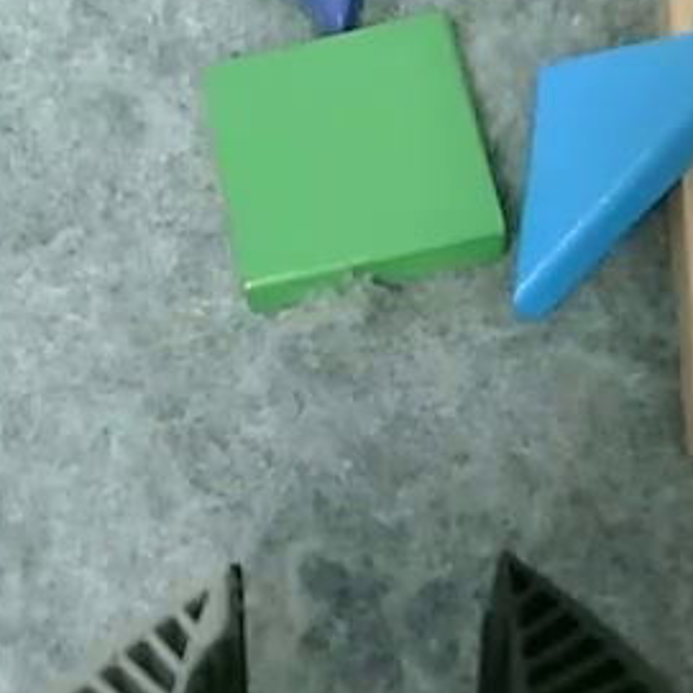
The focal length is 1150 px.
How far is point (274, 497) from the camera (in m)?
0.156
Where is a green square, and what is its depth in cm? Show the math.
Pixel: (349, 136)
Opposite edges: (224, 190), (478, 132)
Size in pixels = √((478 - 224)² + (190 - 132)²) = 261 px
Real size ≈ 3.5 cm
Distance from the camera = focal length · real size / size in pixels = 1150 · 3.5 / 261 = 15.4 cm
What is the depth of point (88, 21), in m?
0.174
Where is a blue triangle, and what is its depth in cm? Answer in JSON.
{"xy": [625, 116], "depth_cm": 14.9}
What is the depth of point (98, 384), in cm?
16.1
